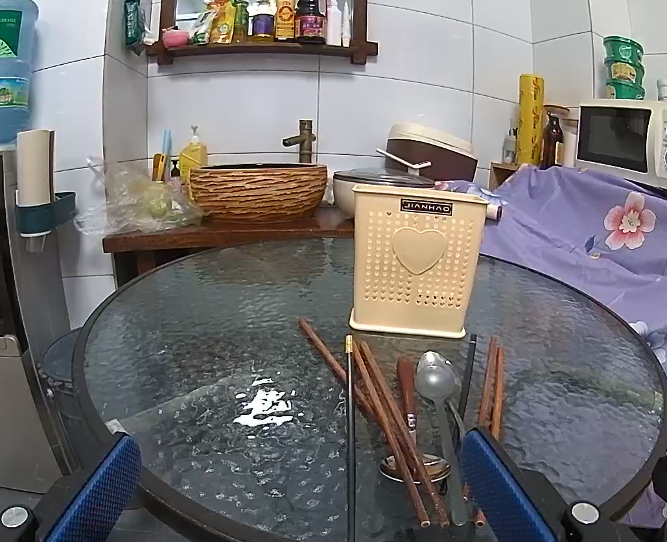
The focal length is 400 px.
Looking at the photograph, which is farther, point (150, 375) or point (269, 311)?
point (269, 311)

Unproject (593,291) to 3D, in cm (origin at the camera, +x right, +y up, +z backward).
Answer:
(58.8, -2.8, -75.9)

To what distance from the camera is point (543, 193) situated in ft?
3.666

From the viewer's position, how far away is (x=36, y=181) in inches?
25.96

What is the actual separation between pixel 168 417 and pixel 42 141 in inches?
28.50

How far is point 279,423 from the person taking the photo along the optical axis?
285 mm

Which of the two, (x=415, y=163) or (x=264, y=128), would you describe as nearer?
(x=415, y=163)

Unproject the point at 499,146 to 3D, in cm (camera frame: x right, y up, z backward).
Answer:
(67.3, 51.7, -146.3)

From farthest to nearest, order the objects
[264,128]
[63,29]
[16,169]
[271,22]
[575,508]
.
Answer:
[264,128] → [271,22] → [63,29] → [16,169] → [575,508]

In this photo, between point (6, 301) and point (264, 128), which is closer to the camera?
point (6, 301)

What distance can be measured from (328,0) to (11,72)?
986 millimetres

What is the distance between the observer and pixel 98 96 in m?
0.816

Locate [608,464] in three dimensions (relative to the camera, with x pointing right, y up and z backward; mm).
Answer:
(224, -143, -231)

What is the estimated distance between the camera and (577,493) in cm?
20.9

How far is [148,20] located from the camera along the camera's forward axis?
3.505 ft

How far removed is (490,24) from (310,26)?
0.763 m

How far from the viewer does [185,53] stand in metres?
1.137

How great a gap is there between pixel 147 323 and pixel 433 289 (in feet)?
1.097

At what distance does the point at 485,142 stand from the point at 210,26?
109.2 centimetres

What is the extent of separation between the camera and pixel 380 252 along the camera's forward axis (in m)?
0.415

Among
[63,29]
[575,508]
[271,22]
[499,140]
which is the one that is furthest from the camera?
[499,140]

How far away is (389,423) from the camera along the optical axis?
258mm

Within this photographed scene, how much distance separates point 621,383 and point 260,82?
1317 millimetres
